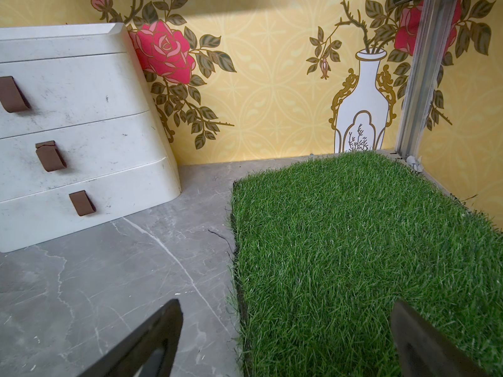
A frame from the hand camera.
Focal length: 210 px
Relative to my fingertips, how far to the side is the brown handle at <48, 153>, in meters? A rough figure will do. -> Left by 0.34 m.
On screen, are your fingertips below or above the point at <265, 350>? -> Above.
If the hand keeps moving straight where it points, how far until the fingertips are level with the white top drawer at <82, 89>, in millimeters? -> 260 mm.
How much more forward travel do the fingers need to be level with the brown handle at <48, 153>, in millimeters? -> 226 mm.
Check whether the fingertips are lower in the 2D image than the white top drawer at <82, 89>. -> Yes.
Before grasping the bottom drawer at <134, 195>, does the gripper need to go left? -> Yes.
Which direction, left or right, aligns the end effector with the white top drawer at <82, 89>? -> Left.
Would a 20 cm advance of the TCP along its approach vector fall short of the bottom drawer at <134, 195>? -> Yes.
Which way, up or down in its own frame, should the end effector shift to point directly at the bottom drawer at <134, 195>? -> Down.
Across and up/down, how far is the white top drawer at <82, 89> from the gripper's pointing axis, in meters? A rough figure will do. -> Left by 0.28 m, then up by 0.07 m.
